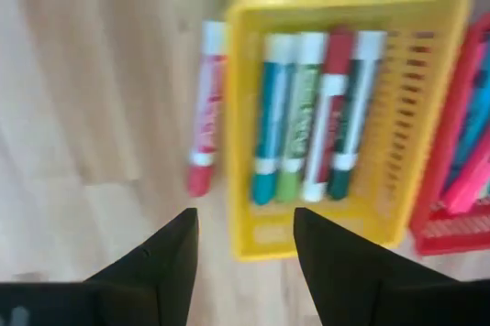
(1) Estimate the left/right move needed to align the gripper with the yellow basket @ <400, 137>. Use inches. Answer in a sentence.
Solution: Seen from the wrist camera, the yellow basket @ <400, 137> is offset from the fingertips by 4.0 inches to the right.
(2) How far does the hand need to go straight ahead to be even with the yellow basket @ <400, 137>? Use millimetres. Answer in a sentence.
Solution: Depth-wise, along the approach, the yellow basket @ <400, 137> lies in front of the fingers by 81 millimetres.
